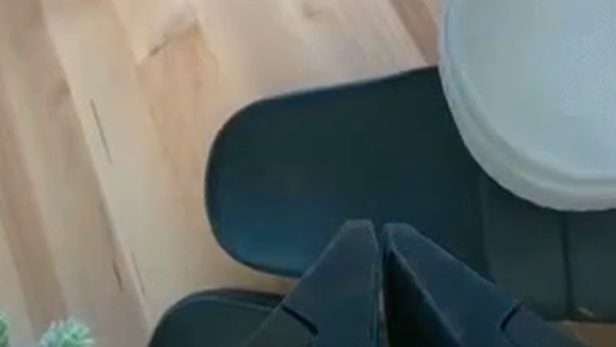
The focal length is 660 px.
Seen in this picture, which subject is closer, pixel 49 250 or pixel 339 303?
pixel 339 303

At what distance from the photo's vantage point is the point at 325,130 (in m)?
0.260

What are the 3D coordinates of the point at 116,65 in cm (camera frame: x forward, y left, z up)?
(35.4, 10.2, 5.8)

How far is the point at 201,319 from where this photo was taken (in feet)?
0.908

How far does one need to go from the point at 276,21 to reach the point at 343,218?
11.1 centimetres

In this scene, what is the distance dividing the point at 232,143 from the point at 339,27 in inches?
2.85

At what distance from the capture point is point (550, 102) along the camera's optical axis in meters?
0.172

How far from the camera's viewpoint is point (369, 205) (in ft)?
0.814

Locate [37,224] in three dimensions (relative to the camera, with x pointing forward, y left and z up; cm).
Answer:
(36.8, 14.8, -2.7)

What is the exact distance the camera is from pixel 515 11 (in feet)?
0.582

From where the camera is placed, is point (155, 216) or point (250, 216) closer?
point (250, 216)

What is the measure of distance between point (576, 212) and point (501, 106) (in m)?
0.042

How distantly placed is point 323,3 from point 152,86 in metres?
0.101

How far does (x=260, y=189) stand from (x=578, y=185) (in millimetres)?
134

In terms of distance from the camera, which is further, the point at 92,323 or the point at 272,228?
the point at 92,323

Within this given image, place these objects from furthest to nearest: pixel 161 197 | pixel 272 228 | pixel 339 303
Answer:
pixel 161 197, pixel 272 228, pixel 339 303

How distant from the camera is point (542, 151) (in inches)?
6.69

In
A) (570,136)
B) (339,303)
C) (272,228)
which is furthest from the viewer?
(272,228)

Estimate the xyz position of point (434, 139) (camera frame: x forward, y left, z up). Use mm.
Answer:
(239, -46, 13)

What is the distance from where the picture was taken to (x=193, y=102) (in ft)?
1.076

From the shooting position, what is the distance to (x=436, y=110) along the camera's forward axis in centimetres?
24.0

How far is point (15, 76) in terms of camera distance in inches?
15.38

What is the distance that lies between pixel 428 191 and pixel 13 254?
24.9 cm
